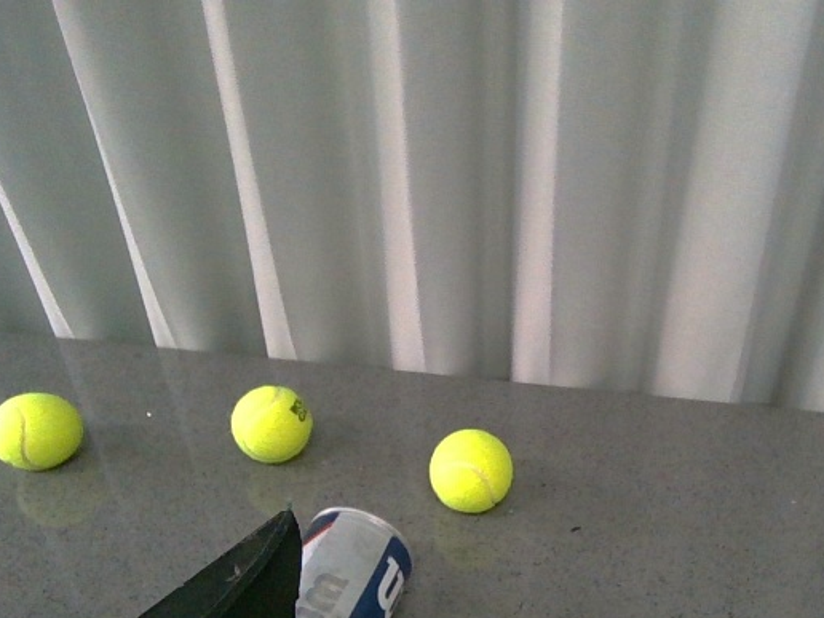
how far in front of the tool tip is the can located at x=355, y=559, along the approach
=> approximately 208 millimeters
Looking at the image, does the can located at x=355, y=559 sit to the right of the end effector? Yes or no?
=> no
